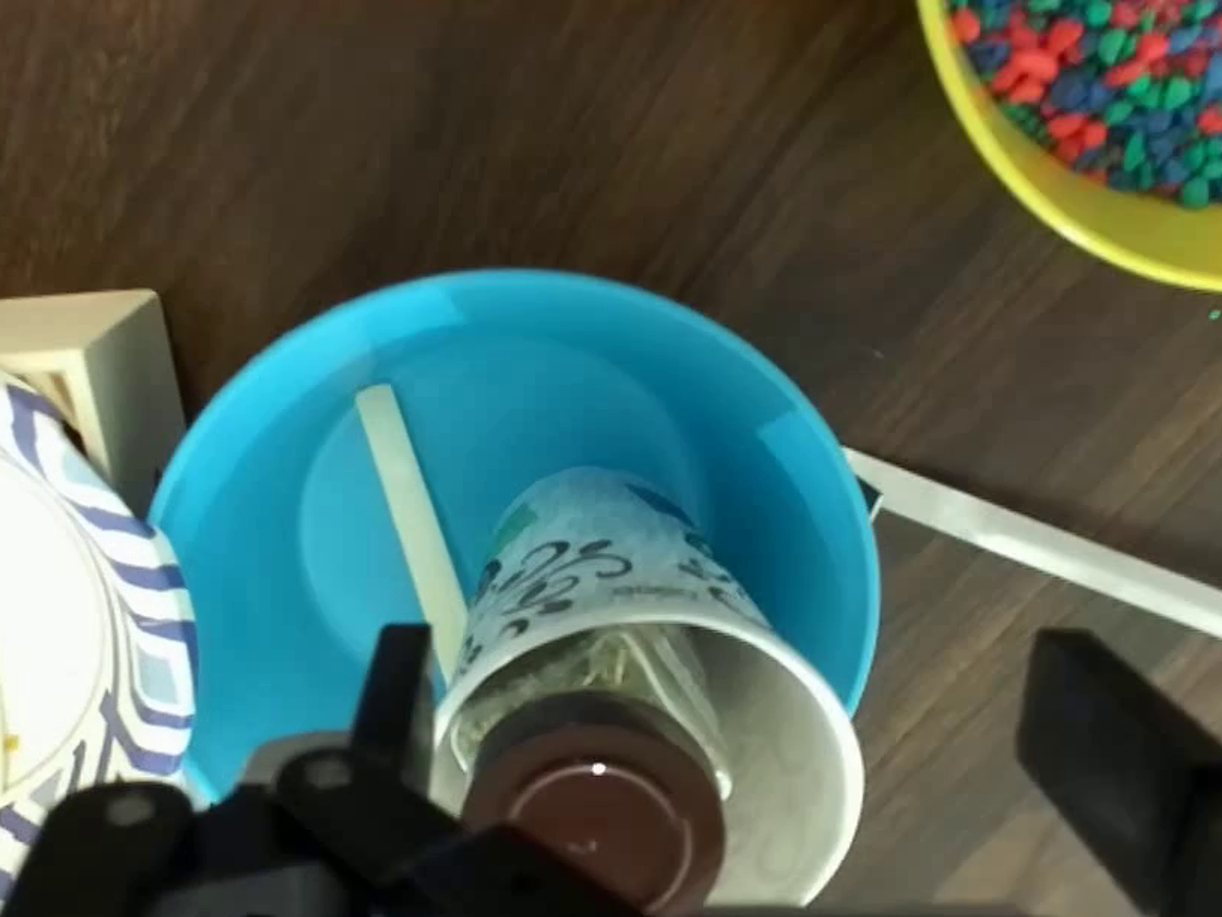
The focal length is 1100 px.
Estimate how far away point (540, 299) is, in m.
0.243
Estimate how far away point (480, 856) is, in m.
0.094
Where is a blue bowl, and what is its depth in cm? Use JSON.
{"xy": [553, 373], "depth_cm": 29.7}
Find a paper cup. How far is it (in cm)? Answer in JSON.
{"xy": [601, 561], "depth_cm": 23.1}
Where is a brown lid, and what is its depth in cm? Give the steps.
Position in the image: (588, 776)
Edge pixels: (491, 732), (724, 845)
Apparent span = √((724 − 491)² + (845 − 732)²) = 259 px
True span ≈ 4.2 cm
Depth = focal length × true span / apparent span = 1100 × 4.2 / 259 = 17.8 cm
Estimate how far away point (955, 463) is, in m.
0.321
